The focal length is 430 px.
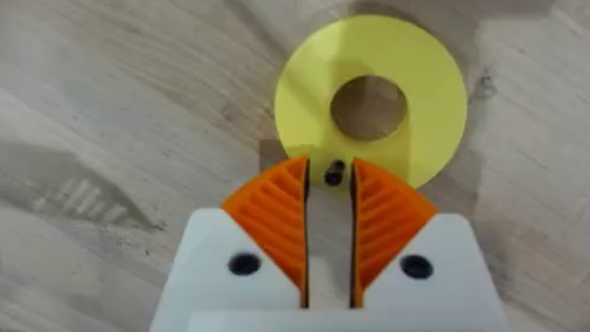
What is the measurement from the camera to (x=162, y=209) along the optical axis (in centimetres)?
24.8

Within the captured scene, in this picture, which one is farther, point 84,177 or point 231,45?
point 84,177

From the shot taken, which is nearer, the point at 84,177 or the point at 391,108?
the point at 391,108

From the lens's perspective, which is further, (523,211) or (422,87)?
(523,211)

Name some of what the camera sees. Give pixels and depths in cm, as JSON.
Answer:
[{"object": "screw", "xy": [333, 172], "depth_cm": 20.3}]

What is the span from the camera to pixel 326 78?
191 millimetres

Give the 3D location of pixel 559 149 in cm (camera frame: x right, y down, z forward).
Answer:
(13.1, -0.8, 20.5)

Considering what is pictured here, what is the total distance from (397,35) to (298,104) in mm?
54

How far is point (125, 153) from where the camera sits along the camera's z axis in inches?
9.34

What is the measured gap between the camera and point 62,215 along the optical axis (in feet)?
0.850

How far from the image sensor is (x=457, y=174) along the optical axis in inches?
8.55

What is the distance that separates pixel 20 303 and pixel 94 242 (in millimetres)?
78

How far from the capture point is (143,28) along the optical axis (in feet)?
0.685

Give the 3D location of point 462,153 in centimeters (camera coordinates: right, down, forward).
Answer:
(8.5, -0.6, 21.2)

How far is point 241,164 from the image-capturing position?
23.1 centimetres

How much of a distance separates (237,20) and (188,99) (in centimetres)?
4.8

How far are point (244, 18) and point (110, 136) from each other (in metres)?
0.098

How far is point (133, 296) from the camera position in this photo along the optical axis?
10.90 inches
